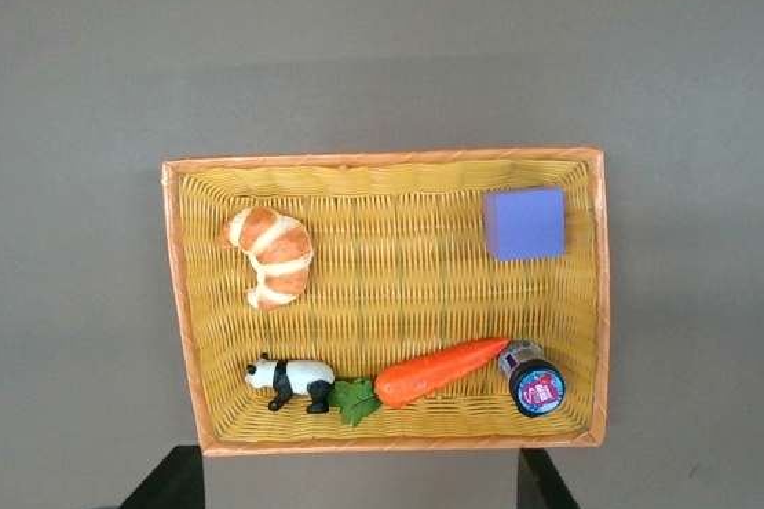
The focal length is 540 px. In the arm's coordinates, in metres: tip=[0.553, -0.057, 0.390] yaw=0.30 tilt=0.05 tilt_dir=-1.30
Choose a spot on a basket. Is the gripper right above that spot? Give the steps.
Basket: at (406, 285)
Spot straight below the gripper: (384, 288)
Gap right in the image ≈ 0.023 m
Gap up in the image ≈ 0.002 m
Image right, in the arm's axes = (cos(yaw), sin(yaw)) = (cos(0.30), sin(0.30)) = (0.955, 0.296)
Image up, in the arm's axes = (-sin(yaw), cos(yaw)) = (-0.296, 0.955)
Move = gap right × image right + gap up × image up = 0.023 × (0.955, 0.296) + 0.002 × (-0.296, 0.955) = (0.021, 0.009) m
Goal = tip + move = (0.553, -0.057) + (0.021, 0.009) = (0.574, -0.048) m
Distance to move = √(0.021² + 0.009²) = 0.023 m
Lined up (within 0.02 m)? 0.023 ≥ 0.02, so no
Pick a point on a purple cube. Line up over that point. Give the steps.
Purple cube: at (522, 218)
Spot straight below the gripper: (384, 288)
Gap right in the image ≈ 0.126 m
Gap up in the image ≈ 0.071 m
Image right, in the arm's axes = (cos(yaw), sin(yaw)) = (cos(0.30), sin(0.30)) = (0.955, 0.296)
Image up, in the arm's axes = (-sin(yaw), cos(yaw)) = (-0.296, 0.955)
Move = gap right × image right + gap up × image up = 0.126 × (0.955, 0.296) + 0.071 × (-0.296, 0.955) = (0.099, 0.105) m
Goal = tip + move = (0.553, -0.057) + (0.099, 0.105) = (0.652, 0.048) m
Distance to move = √(0.099² + 0.105²) = 0.144 m
Lined up before the move (within 0.02 m)? 0.144 ≥ 0.02, so no
